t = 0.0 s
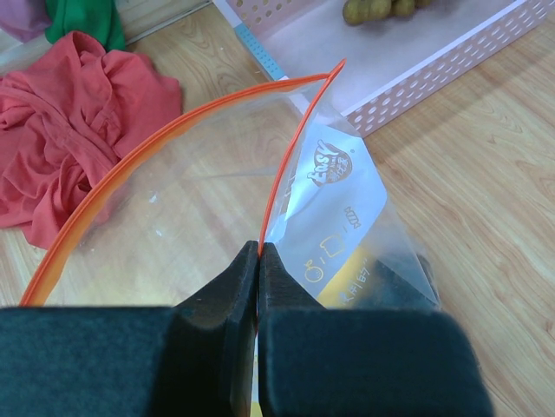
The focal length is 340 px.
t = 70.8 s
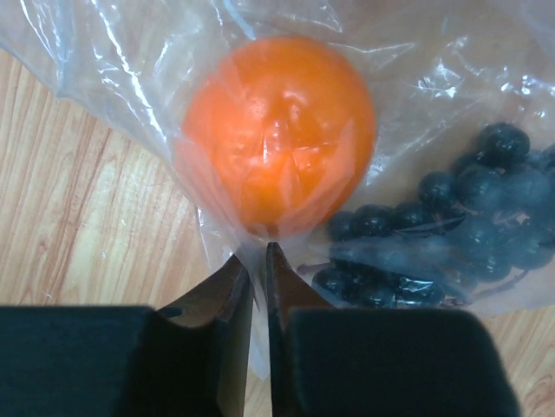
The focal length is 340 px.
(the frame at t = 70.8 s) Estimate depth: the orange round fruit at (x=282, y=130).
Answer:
about 5.2 inches
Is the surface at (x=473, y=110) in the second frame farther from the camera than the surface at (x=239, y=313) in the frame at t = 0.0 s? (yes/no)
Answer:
yes
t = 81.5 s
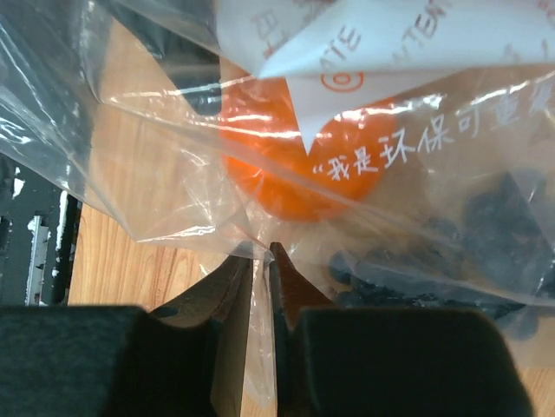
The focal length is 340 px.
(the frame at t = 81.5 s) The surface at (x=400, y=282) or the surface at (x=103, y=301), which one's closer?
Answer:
the surface at (x=400, y=282)
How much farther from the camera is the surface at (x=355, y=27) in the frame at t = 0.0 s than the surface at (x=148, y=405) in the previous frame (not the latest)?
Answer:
14.1 inches
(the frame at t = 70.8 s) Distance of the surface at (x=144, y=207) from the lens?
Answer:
about 7.1 inches
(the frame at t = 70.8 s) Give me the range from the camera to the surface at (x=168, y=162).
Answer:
about 7.0 inches
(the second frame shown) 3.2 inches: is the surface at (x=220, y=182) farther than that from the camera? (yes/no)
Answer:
yes
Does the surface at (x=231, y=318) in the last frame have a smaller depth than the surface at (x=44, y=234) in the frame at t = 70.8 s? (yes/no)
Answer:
yes
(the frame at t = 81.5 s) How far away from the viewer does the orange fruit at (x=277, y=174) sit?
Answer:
about 7.1 inches
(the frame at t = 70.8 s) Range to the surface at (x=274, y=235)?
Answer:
about 5.9 inches
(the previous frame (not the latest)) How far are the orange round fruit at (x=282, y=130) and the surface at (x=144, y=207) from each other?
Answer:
about 3.6 inches
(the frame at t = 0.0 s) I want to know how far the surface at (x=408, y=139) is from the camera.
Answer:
about 13.5 inches
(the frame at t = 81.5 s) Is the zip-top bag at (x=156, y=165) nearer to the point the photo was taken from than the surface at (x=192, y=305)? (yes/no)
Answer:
no
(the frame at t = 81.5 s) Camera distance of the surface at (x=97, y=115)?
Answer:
about 8.2 inches
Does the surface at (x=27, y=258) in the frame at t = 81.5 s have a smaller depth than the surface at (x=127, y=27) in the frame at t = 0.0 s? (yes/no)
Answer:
yes
